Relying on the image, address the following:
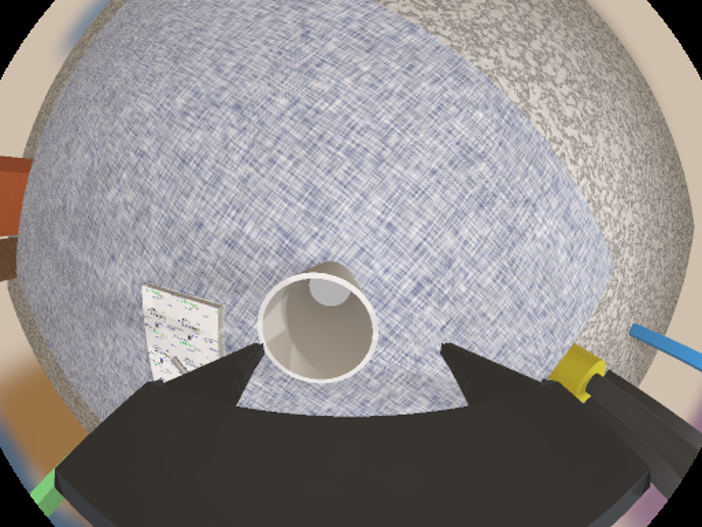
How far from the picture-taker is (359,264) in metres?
0.235

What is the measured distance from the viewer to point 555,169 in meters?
0.220

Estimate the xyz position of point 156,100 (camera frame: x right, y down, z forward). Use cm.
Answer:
(-25.5, -21.3, 20.1)

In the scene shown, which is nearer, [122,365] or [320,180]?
[320,180]

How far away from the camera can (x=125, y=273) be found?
0.234 meters

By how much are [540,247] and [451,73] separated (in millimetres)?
229

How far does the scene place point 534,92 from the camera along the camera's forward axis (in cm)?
97.1

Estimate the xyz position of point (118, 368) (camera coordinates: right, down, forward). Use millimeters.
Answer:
(-394, 178, 257)

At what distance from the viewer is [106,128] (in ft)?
0.657

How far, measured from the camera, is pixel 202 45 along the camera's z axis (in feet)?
0.625

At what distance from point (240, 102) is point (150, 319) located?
0.274 m

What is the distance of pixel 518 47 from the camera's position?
0.914 metres

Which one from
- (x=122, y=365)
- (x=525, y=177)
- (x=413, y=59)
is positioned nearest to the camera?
(x=413, y=59)

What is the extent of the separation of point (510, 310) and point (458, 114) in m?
0.229

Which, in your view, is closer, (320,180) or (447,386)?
(320,180)

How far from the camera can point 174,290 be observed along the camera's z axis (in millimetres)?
236

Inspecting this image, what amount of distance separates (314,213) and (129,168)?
0.269 meters
